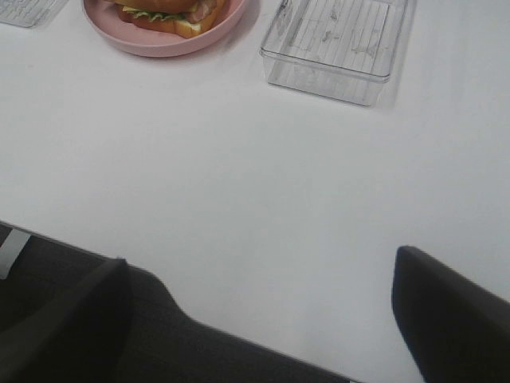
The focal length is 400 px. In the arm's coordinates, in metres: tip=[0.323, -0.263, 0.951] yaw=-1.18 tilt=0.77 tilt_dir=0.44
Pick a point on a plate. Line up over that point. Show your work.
Plate: pixel (135, 40)
Spot straight below the gripper: (259, 323)
Gap right in the image ≈ -0.146 m
Gap up in the image ≈ 0.320 m
Image right, in the arm's axes = (cos(yaw), sin(yaw)) = (cos(-1.18), sin(-1.18)) = (0.381, -0.925)
Image up, in the arm's axes = (-sin(yaw), cos(yaw)) = (0.925, 0.381)
Move = gap right × image right + gap up × image up = -0.146 × (0.381, -0.925) + 0.320 × (0.925, 0.381) = (0.240, 0.257) m
New position = tip + move = (0.323, -0.263) + (0.240, 0.257) = (0.563, -0.006) m
Distance to move = √(0.240² + 0.257²) = 0.352 m
Already lined up (within 0.02 m)? 0.352 ≥ 0.02, so no
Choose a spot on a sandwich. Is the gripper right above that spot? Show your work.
Sandwich: pixel (188, 19)
Spot straight below the gripper: (259, 323)
Gap right in the image ≈ -0.081 m
Gap up in the image ≈ 0.331 m
Image right, in the arm's axes = (cos(yaw), sin(yaw)) = (cos(-1.18), sin(-1.18)) = (0.381, -0.925)
Image up, in the arm's axes = (-sin(yaw), cos(yaw)) = (0.925, 0.381)
Move = gap right × image right + gap up × image up = -0.081 × (0.381, -0.925) + 0.331 × (0.925, 0.381) = (0.275, 0.201) m
New position = tip + move = (0.323, -0.263) + (0.275, 0.201) = (0.598, -0.062) m
Distance to move = √(0.275² + 0.201²) = 0.341 m
Lined up (within 0.02 m)? 0.341 ≥ 0.02, so no
